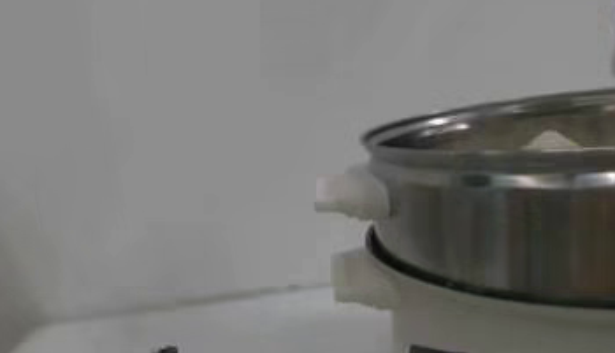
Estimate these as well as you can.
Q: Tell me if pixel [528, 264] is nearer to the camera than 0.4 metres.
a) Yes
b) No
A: a
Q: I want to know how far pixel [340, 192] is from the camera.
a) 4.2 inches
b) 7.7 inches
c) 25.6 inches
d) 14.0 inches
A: d
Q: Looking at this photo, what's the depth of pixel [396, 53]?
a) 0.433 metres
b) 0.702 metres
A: b
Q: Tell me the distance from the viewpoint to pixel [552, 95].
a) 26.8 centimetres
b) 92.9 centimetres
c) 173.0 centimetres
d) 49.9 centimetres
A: d
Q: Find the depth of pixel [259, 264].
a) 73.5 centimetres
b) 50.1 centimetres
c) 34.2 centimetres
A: a
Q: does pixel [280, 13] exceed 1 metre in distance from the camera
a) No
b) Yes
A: a
